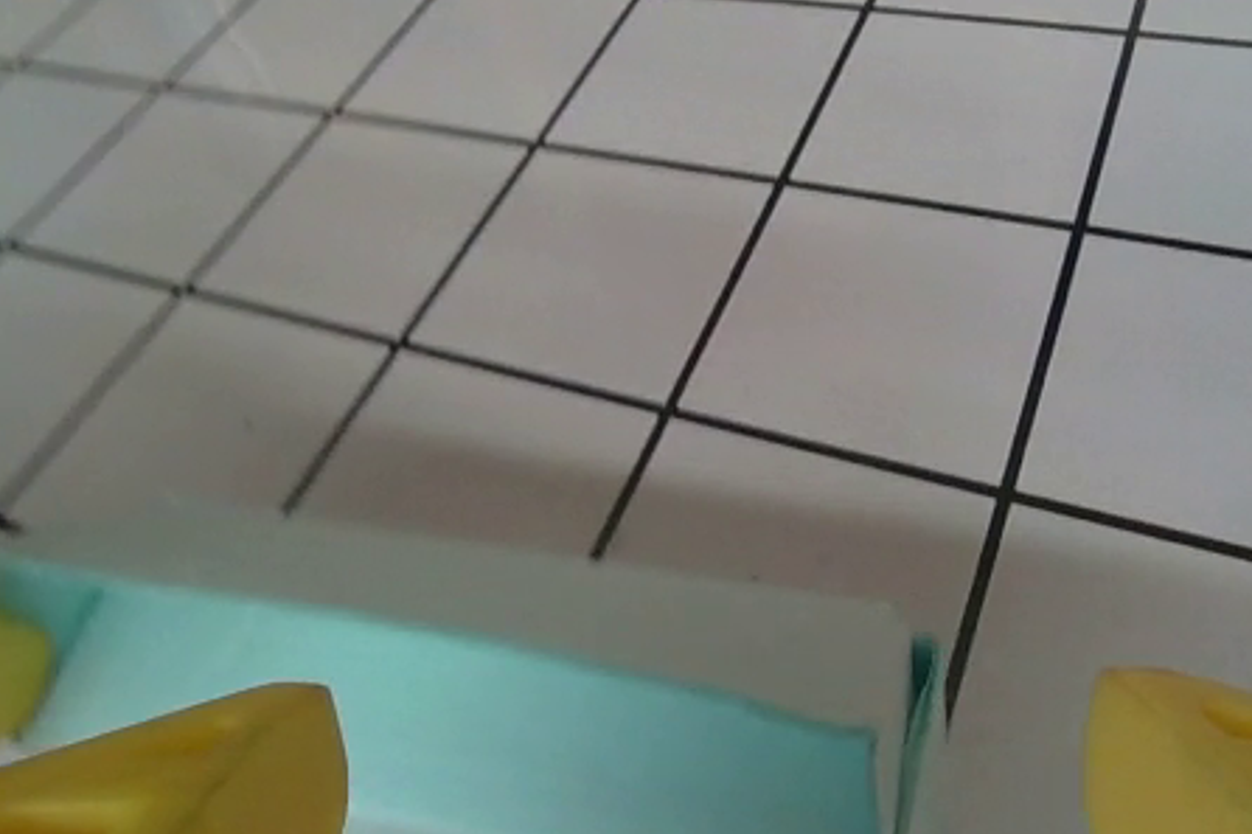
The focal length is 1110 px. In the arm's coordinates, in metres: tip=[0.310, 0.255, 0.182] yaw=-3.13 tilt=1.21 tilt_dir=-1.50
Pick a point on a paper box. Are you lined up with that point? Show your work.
Paper box: pixel (633, 773)
Going straight down, the gripper lands: below the picture
Error right in the picture ≈ -0.021 m
Error up in the picture ≈ 0.021 m
Picture right, in the arm's axes = (cos(yaw), sin(yaw)) = (cos(-3.13), sin(-3.13)) = (-1.000, -0.012)
Picture up, in the arm's axes = (-sin(yaw), cos(yaw)) = (0.012, -1.000)
Move = error right × picture right + error up × picture up = -0.021 × (-1.000, -0.012) + 0.021 × (0.012, -1.000) = (0.021, -0.021) m
Target = tip + move = (0.310, 0.255) + (0.021, -0.021) = (0.331, 0.234) m
Distance to move = √(0.021² + (-0.021)²) = 0.030 m
Lined up (within 0.02 m)? 0.030 ≥ 0.02, so no
